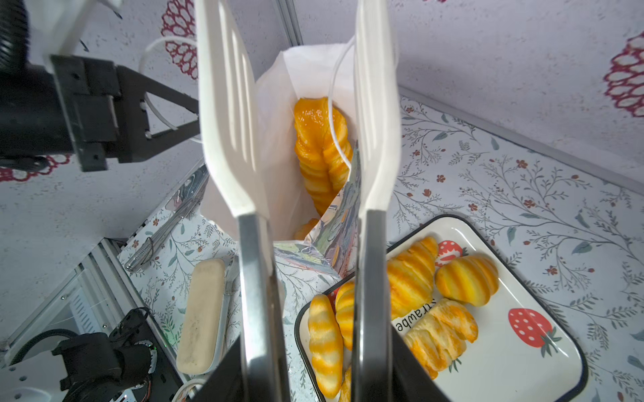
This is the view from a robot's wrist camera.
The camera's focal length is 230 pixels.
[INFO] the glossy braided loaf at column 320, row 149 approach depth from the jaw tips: 29 cm
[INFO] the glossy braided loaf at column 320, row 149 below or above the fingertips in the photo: above
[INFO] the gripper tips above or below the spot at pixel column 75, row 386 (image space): above
